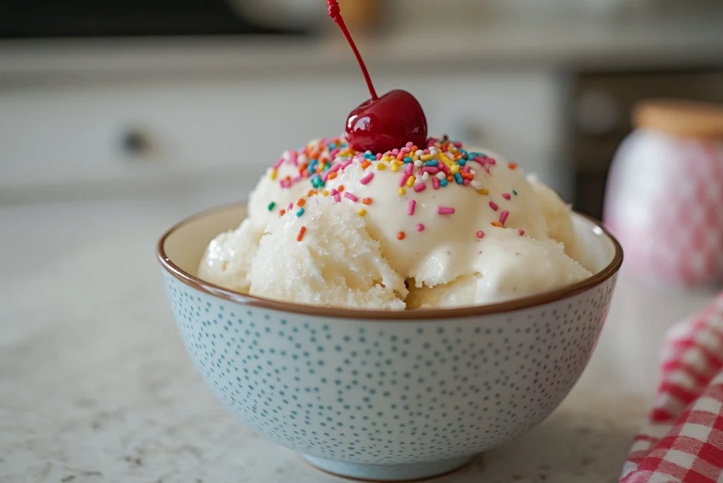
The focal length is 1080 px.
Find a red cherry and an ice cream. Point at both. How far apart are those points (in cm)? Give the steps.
Red cherry: at (387, 123), depth ≈ 31.3 cm
Ice cream: at (395, 230), depth ≈ 29.1 cm
Gap in the image plane ≈ 3.1 cm
Depth gap = 31.3 - 29.1 = 2.2 cm
Straight-line distance = sqrt(gap in the image plane^2 + depth gap^2) = sqrt(3.1^2 + 2.2^2) = 3.8 cm
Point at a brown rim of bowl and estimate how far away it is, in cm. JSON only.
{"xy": [380, 315], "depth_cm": 25.7}
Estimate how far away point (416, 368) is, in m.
0.263
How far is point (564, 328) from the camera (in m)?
0.274
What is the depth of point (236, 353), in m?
0.276
